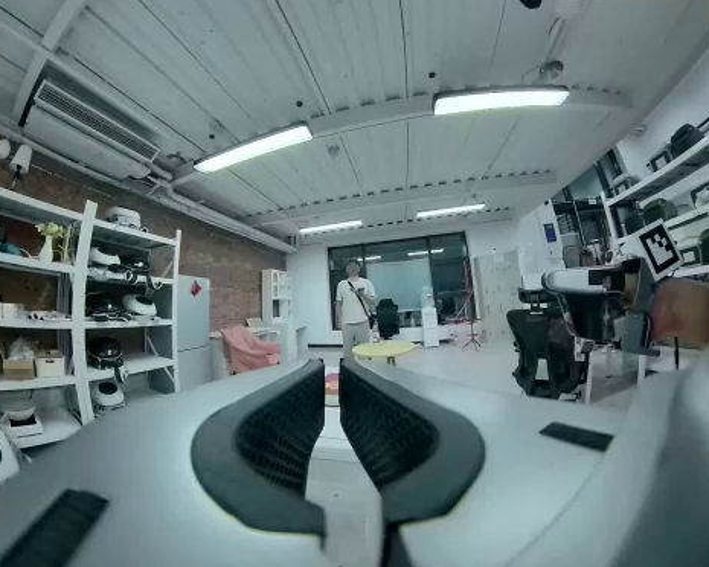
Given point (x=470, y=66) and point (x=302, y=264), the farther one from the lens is point (x=302, y=264).
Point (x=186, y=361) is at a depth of 2.22 m.
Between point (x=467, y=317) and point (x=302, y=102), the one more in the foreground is point (x=302, y=102).
